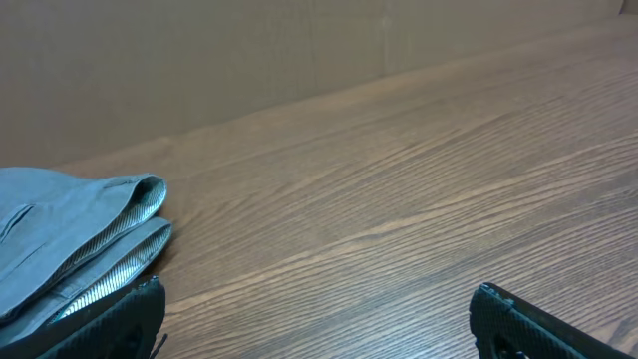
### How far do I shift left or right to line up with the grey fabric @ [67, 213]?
Left by 0.220m.

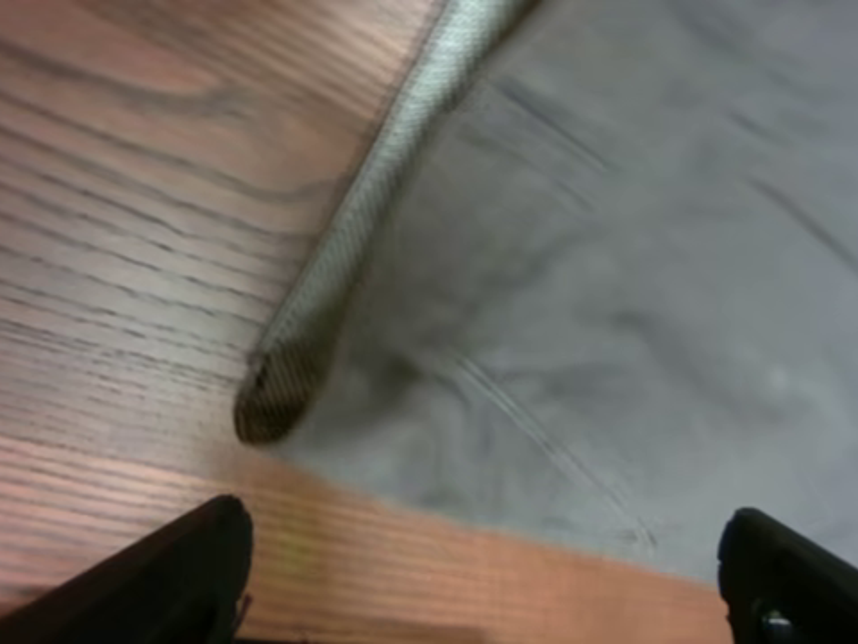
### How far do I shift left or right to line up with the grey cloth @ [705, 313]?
Right by 0.077m.

